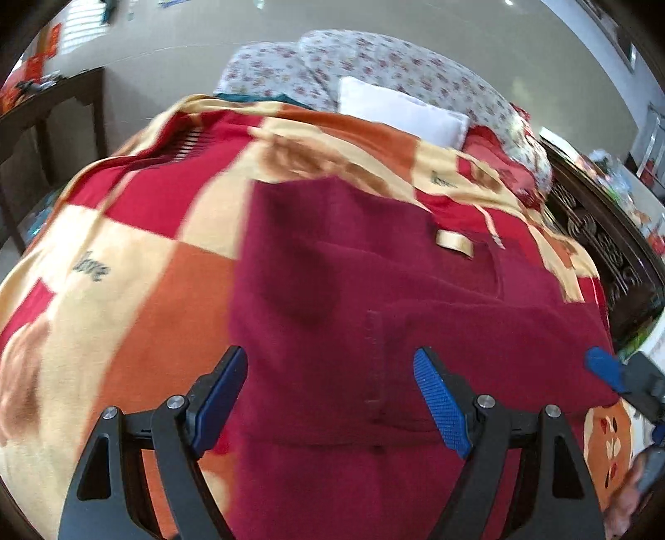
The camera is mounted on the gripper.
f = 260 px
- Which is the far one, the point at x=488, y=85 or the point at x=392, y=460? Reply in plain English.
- Probably the point at x=488, y=85.
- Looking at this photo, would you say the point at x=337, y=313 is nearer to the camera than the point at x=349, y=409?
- No
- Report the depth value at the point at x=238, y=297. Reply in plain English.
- The depth is 144 millimeters.
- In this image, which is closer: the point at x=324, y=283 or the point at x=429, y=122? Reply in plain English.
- The point at x=324, y=283 sits closer.
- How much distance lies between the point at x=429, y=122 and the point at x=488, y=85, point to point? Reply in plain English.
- About 391 millimeters, straight-line.
